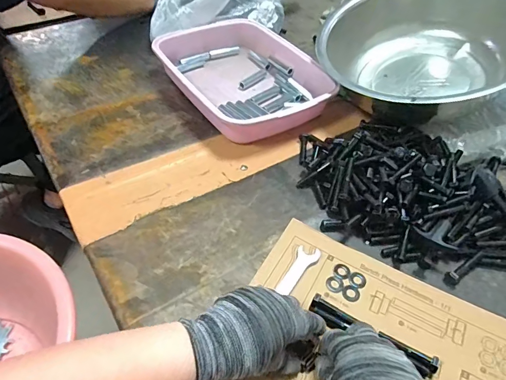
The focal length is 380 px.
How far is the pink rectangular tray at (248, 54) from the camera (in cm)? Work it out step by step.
Opposite edges: (151, 44), (338, 90)
True size ≈ 34.9 cm
Size in the image = sqrt((338 - 151)^2 + (90 - 44)^2) = 193 px
Distance from the camera = focal length * true size / size in the image = 380 * 34.9 / 193 = 68.7 cm
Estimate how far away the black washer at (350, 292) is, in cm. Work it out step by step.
Opposite edges: (341, 293), (360, 293)
True size ≈ 2.0 cm
Size in the image = 360 - 341 = 19 px
Distance from the camera = focal length * true size / size in the image = 380 * 2.0 / 19 = 40.0 cm
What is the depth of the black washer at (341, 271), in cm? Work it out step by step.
Opposite edges: (333, 271), (350, 271)
True size ≈ 2.0 cm
Size in the image = 350 - 333 = 17 px
Distance from the camera = focal length * true size / size in the image = 380 * 2.0 / 17 = 44.7 cm
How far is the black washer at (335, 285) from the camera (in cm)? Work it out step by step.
Opposite edges: (325, 284), (343, 284)
True size ≈ 2.1 cm
Size in the image = 343 - 325 = 18 px
Distance from the camera = focal length * true size / size in the image = 380 * 2.1 / 18 = 44.3 cm
